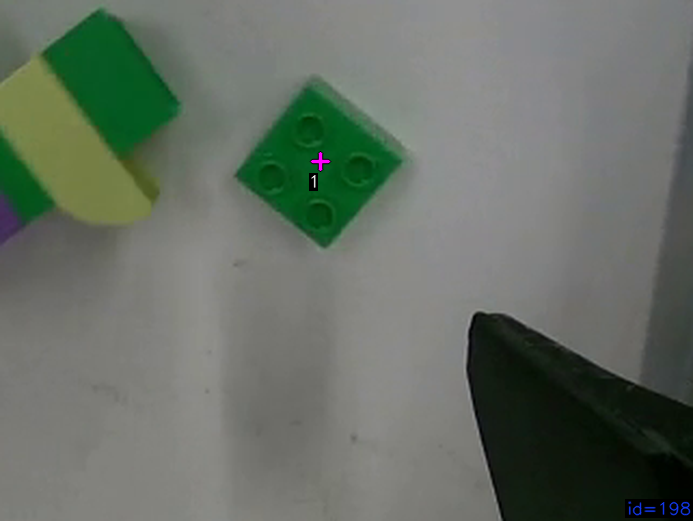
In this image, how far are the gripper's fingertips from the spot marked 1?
0.080 m
